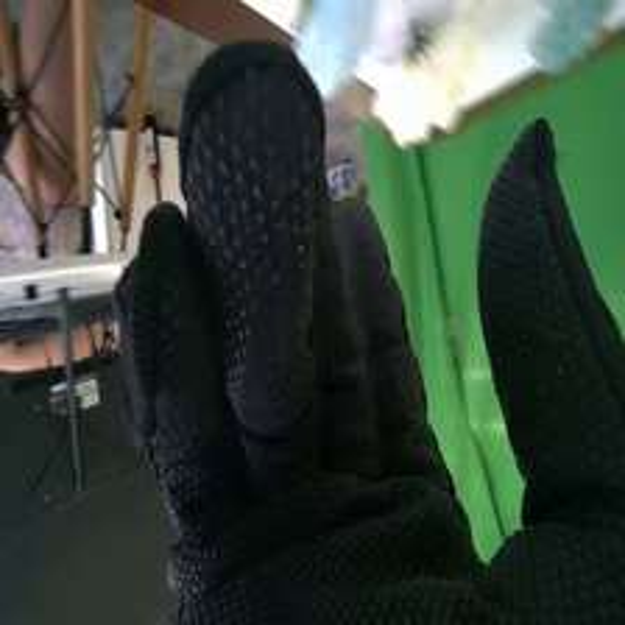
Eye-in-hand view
The range from the camera to the point at <20, 193> is 78.4 cm.
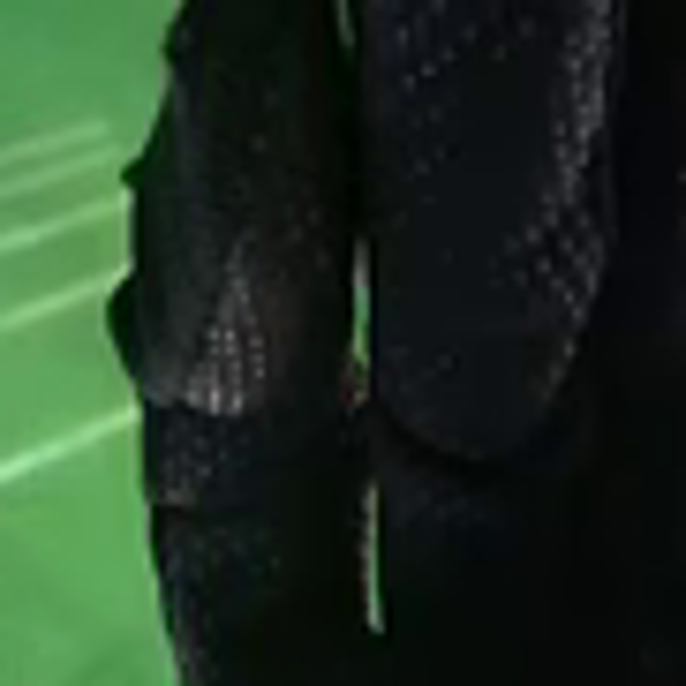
The range from the camera to the point at <109, 79> is 121.3 cm.
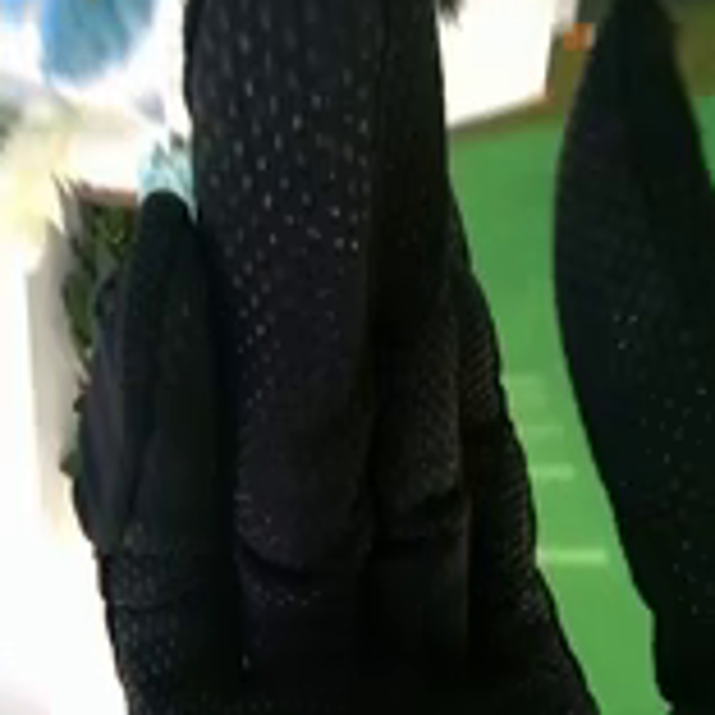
The range from the camera to the point at <61, 588> is 276.1 cm.
